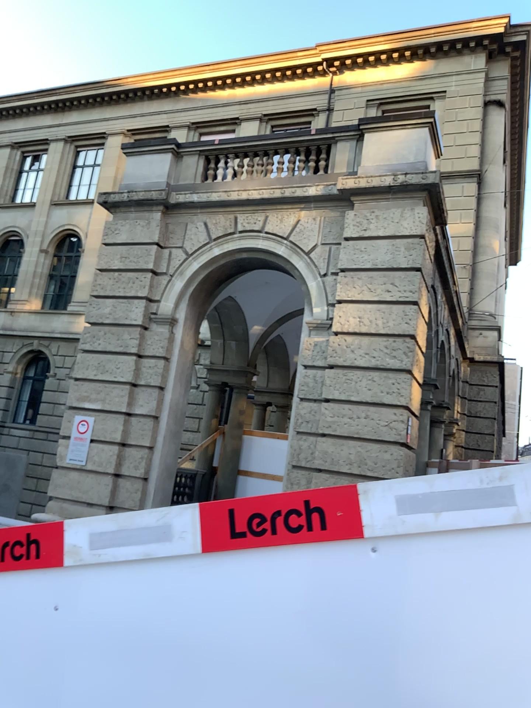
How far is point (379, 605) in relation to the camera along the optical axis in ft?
5.23

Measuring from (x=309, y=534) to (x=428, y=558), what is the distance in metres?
0.33

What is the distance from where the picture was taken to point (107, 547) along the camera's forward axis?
6.21ft

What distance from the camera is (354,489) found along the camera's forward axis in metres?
1.67

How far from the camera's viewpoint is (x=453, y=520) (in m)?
1.58

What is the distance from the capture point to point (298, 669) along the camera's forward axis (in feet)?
5.32

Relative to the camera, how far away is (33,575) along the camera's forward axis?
6.51ft

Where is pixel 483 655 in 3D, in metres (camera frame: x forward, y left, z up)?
(1.48, -0.55, -0.78)

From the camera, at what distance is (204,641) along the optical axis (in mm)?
1732

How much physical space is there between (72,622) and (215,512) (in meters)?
0.61

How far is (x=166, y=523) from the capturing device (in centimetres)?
184

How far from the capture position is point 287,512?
1.72m

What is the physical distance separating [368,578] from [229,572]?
0.41 metres

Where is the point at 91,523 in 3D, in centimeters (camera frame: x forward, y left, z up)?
(194, 57, -58)

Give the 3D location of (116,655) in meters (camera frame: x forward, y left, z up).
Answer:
(1.82, 0.46, -0.95)
